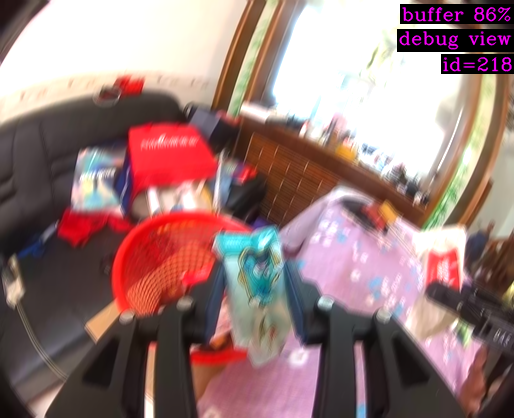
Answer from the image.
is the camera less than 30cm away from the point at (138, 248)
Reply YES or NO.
YES
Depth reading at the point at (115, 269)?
16.0cm
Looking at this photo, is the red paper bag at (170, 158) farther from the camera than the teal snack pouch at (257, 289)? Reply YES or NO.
YES
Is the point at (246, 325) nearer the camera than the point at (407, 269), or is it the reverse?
the point at (246, 325)
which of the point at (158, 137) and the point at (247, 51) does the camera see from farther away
the point at (247, 51)
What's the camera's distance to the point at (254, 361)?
9.6cm
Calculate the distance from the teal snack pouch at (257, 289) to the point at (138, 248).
18.1cm
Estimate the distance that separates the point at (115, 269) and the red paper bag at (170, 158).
63.5cm
